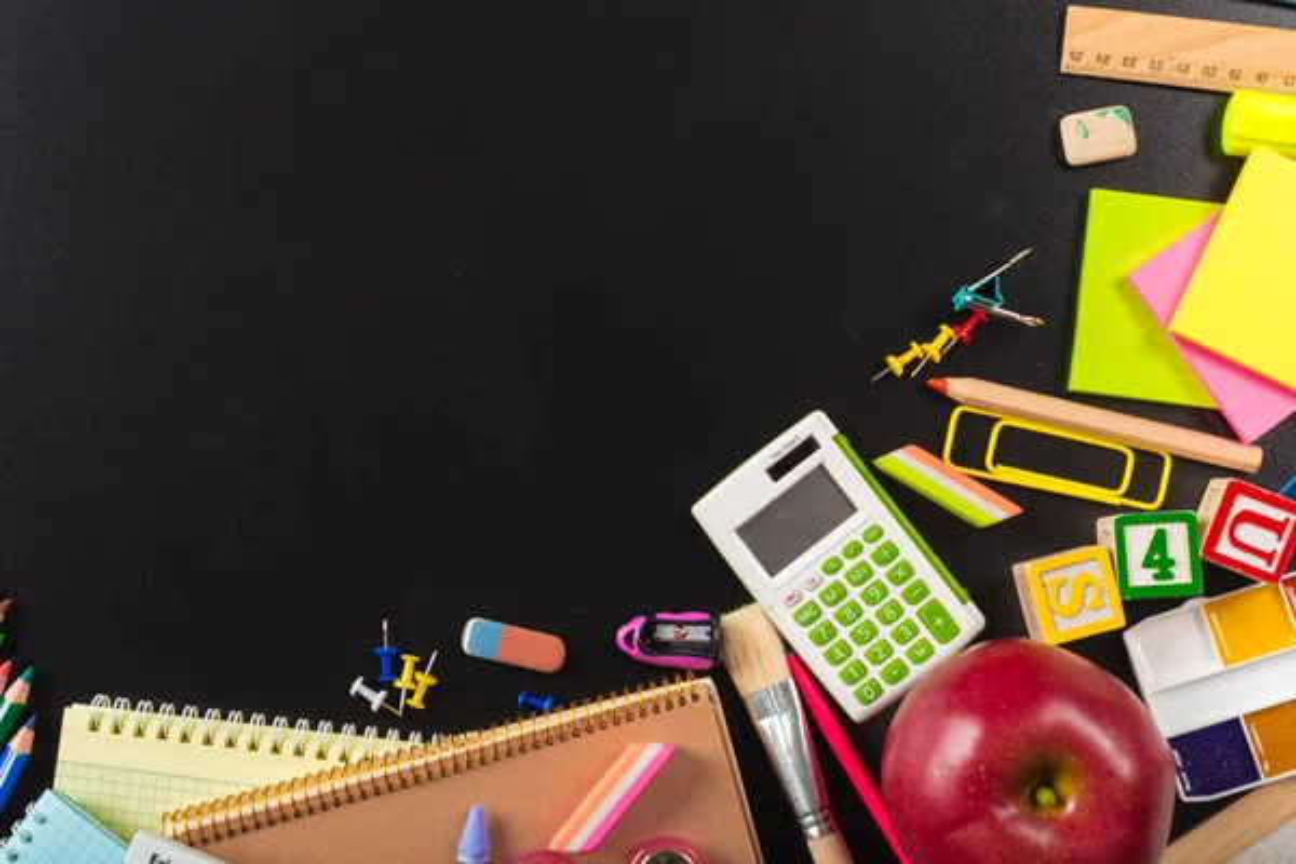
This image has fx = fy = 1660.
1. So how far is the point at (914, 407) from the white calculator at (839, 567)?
6.6 cm
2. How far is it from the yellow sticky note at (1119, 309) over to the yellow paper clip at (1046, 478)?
6.9 cm
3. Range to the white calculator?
61.2 cm
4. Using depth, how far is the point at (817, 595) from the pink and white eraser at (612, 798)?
10.7 cm
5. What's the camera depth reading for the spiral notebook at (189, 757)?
60.5 cm
